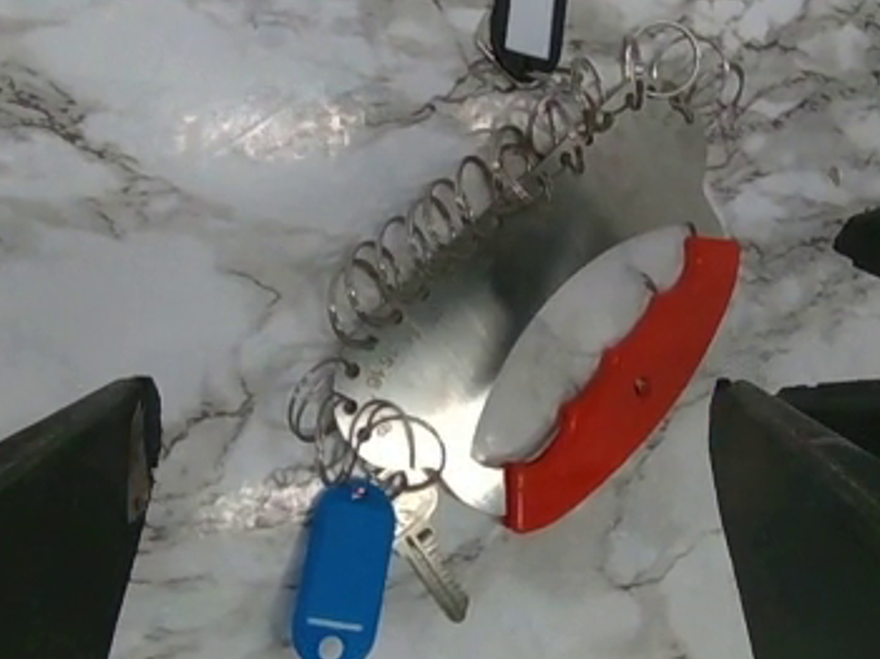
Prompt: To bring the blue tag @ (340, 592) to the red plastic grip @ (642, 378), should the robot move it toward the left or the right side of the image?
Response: Right

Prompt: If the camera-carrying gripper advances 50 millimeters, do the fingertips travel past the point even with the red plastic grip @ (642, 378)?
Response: No

